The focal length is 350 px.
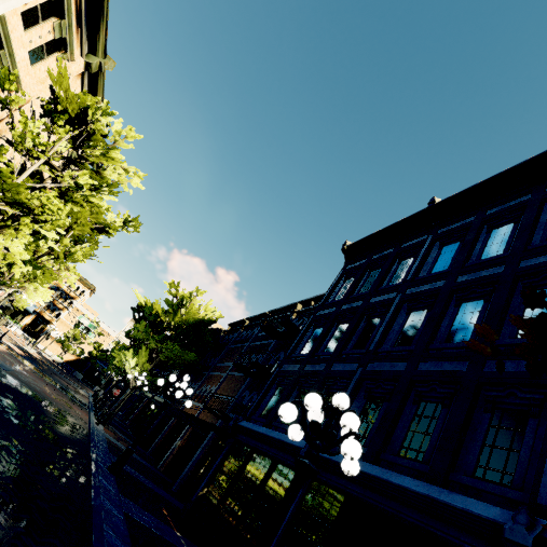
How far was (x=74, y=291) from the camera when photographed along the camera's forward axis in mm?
54611

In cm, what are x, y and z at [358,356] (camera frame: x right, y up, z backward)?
(259, -259, -1046)

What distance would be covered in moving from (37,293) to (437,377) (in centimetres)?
2116

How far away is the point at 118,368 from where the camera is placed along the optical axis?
26.4 metres

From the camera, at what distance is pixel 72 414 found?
16.2 meters

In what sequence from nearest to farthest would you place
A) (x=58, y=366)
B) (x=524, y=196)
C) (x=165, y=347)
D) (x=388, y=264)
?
(x=524, y=196)
(x=388, y=264)
(x=165, y=347)
(x=58, y=366)

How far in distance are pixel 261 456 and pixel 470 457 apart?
21.6ft

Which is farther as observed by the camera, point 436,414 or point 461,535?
point 436,414

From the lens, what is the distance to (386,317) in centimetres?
1097

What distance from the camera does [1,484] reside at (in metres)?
5.06

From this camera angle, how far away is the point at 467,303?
900 centimetres

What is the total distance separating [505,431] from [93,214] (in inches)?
888

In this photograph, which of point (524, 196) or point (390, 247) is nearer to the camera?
point (524, 196)

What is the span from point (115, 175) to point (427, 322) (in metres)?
15.5

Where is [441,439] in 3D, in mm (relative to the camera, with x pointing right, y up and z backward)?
(3160, -3157, -6365)

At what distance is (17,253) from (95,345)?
43.9 m

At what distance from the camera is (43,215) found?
1278 cm

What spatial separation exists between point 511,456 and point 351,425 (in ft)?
10.8

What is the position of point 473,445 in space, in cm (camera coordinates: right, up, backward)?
(355, -309, -604)

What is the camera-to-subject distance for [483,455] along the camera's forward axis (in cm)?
580

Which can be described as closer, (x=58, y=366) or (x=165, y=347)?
(x=165, y=347)

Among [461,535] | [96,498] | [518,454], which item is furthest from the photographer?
[96,498]

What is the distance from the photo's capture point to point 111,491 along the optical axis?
822 cm
